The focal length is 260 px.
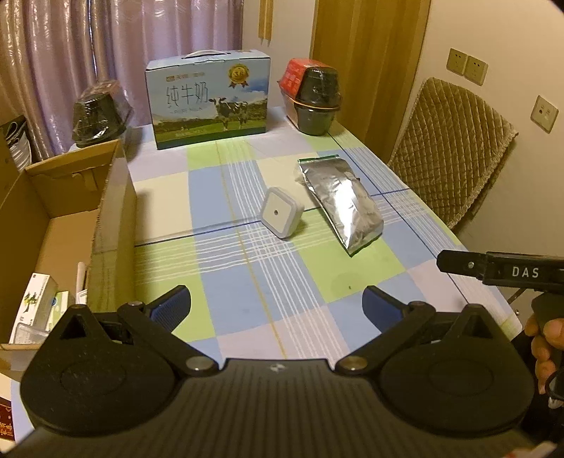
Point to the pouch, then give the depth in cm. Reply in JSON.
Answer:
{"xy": [340, 201], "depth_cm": 41.2}

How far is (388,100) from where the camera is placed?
90.7cm

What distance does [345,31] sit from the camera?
0.644 metres

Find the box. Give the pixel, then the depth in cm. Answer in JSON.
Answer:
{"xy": [70, 211], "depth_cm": 39.3}

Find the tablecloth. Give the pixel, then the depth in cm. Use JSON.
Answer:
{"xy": [246, 292], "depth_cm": 33.4}

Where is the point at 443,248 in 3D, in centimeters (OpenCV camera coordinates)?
(30.1, 4.4, 40.6)

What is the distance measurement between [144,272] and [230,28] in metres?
1.373

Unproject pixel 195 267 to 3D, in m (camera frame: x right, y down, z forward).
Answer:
(-0.116, 0.062, 0.356)

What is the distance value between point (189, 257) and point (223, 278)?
66 mm

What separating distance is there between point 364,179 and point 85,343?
1.801 feet

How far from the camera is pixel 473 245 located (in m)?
0.810

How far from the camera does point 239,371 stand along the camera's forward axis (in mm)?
56

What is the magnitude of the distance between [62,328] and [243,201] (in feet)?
1.326

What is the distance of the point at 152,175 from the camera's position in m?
0.496

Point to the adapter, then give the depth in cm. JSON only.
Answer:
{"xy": [281, 212], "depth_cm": 39.1}

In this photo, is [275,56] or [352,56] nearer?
[352,56]

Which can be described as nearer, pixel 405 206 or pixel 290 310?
pixel 290 310

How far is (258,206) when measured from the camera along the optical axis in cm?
45.2

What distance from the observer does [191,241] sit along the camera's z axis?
38.8cm

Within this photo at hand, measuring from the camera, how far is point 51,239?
1.150 feet

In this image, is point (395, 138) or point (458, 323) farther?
point (395, 138)
